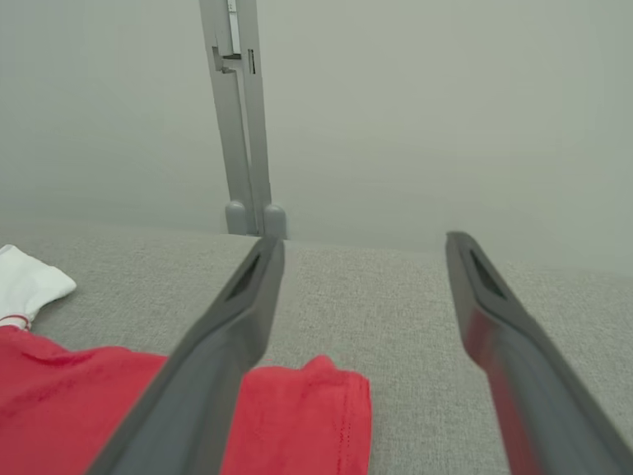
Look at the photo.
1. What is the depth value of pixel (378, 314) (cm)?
I'd estimate 34cm.
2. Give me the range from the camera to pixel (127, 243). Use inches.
Approximately 17in.
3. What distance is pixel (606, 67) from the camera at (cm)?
51cm from the camera.
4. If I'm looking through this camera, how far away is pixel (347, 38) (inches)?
It's roughly 22in from the lens.
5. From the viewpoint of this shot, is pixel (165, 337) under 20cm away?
No
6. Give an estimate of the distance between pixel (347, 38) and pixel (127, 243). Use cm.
Somewhere around 39cm.
